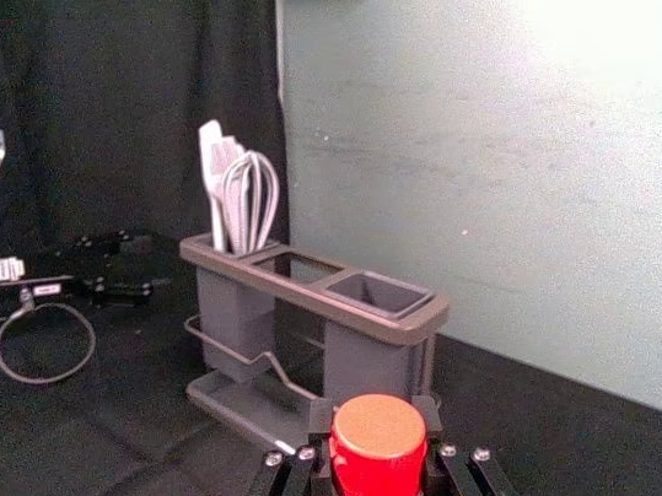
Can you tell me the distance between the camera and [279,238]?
1095mm

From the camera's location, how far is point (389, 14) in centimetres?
83.2

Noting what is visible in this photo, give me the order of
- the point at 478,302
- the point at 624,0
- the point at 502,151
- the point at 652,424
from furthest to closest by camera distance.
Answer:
the point at 478,302 > the point at 502,151 > the point at 624,0 > the point at 652,424

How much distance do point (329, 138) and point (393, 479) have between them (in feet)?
2.951

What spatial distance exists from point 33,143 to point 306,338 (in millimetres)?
584

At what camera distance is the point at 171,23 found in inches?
34.41

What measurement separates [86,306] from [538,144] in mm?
693

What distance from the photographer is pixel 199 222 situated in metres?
1.044

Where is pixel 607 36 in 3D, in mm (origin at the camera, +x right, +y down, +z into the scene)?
(382, -293, 649)

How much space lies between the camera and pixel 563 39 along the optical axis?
2.239 ft

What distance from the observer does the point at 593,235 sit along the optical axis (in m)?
0.727

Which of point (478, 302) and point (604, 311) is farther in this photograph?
point (478, 302)

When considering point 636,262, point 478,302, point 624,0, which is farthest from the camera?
point 478,302

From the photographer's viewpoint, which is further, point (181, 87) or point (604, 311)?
point (181, 87)

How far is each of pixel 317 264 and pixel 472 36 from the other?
0.560 meters

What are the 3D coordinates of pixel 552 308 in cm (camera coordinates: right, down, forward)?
(36.7, 10.1, 79.7)

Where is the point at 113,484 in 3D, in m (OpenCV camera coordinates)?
(-0.168, 0.183, 0.377)

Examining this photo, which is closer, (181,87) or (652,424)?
(652,424)

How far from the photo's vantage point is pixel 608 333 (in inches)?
29.59

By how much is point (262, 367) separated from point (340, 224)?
61.0 centimetres

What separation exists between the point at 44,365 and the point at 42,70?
51.9 cm

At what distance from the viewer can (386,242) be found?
96.4 centimetres

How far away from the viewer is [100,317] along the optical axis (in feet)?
2.010
